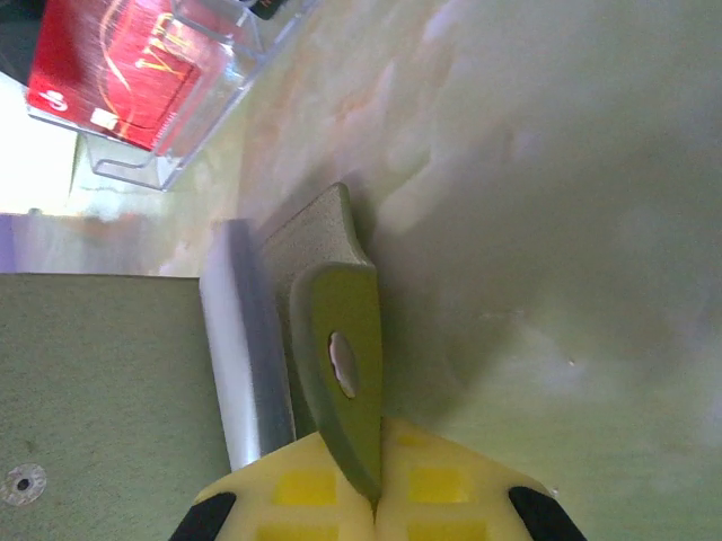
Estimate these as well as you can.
Depth-wise, the point at (414,139) or the point at (369,420): which comes first?
Answer:
The point at (369,420).
Which of these two is further from the camera: the point at (181,67), the point at (336,247)?
Answer:
The point at (181,67).
From where the camera stands, is the point at (358,86) or the point at (561,425) closer?
Answer:
The point at (561,425).
How far into the scene is the point at (252,251), counting from the camera?
Answer:
4.2 in.
how far between the point at (336,247) and the point at (561,425)
Answer:
2.5 in.
